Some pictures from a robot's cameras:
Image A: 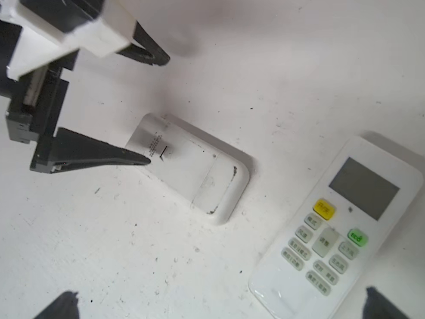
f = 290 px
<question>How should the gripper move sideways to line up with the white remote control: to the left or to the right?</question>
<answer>right</answer>
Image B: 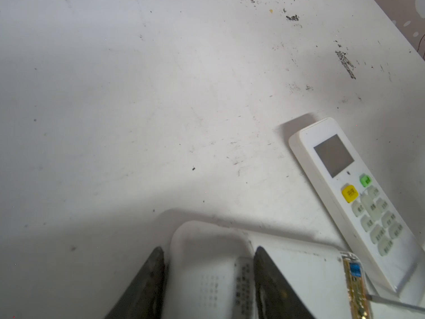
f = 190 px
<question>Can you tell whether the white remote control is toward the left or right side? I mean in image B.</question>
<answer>right</answer>
